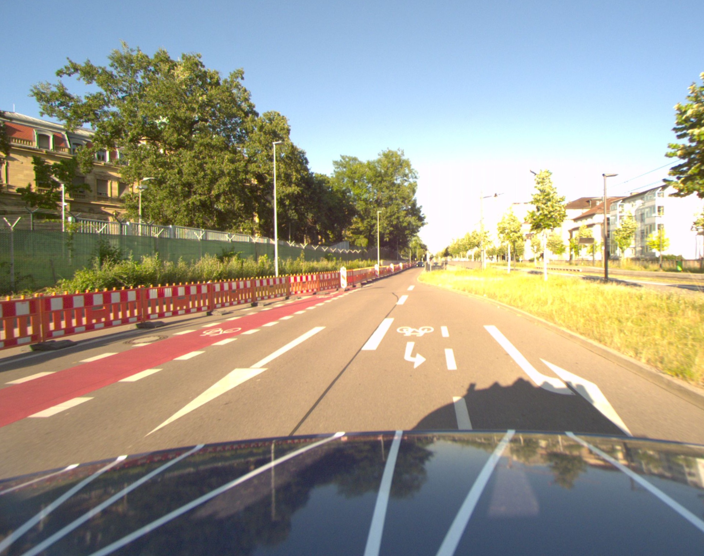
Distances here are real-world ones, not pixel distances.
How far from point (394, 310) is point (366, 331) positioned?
3303 millimetres

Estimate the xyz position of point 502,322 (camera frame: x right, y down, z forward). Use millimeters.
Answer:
(3896, 1137, 8041)

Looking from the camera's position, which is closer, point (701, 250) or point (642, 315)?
point (642, 315)

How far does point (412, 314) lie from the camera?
999cm

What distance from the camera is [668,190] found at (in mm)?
6015

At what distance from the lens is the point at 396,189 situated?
57.7 meters

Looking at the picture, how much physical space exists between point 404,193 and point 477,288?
46.5 m

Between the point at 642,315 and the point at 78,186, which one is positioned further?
the point at 78,186

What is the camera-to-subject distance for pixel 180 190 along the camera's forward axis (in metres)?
29.3

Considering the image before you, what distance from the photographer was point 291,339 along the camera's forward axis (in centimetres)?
779

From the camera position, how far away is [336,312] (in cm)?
1139

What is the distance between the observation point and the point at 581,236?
40.7 meters

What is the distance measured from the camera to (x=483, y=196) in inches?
1464

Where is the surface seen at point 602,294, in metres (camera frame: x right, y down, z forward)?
(8.30, 0.55, 9.82)

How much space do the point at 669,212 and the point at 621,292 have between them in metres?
56.5

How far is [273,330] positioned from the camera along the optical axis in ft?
29.3

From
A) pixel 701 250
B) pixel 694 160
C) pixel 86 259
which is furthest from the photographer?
pixel 701 250

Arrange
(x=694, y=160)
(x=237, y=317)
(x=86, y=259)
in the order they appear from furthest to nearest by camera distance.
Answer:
(x=86, y=259) → (x=237, y=317) → (x=694, y=160)

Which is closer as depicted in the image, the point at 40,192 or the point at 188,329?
the point at 188,329

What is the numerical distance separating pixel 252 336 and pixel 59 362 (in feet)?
10.9

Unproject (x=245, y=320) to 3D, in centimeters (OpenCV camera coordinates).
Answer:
(-314, 129, 1086)

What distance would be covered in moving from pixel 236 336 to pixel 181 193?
24.8 m

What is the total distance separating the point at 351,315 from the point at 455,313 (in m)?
3.26
